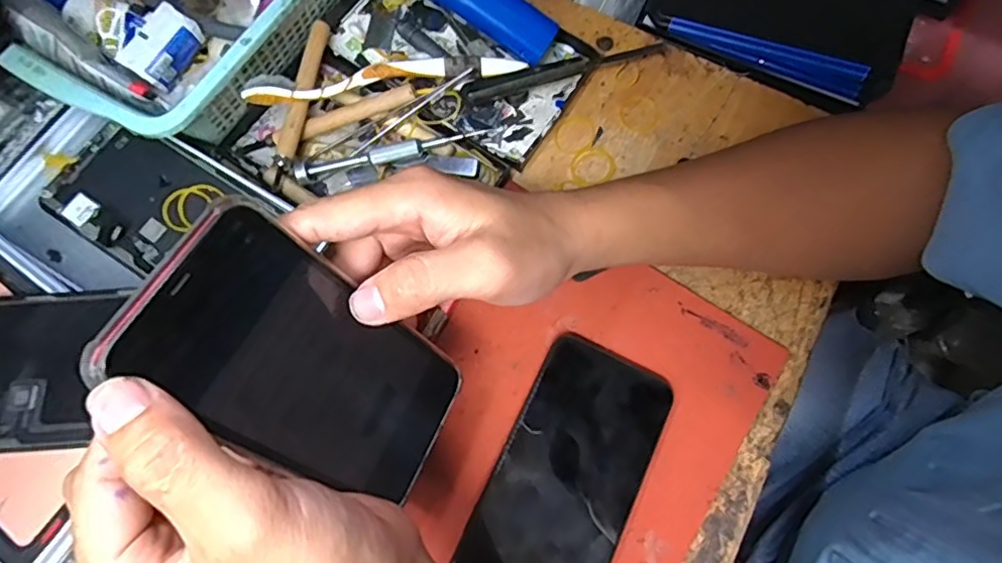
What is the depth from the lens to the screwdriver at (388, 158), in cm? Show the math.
Edges: (294, 175), (505, 131)
Physical size parallel to the image plane ≈ 14.1 cm
Apparent size = √((505 − 294)² + (175 − 131)²) = 216 px
Focal length ≈ 580 px
Depth = focal length × physical size / apparent size = 580 × 14.1 / 216 = 37.9 cm
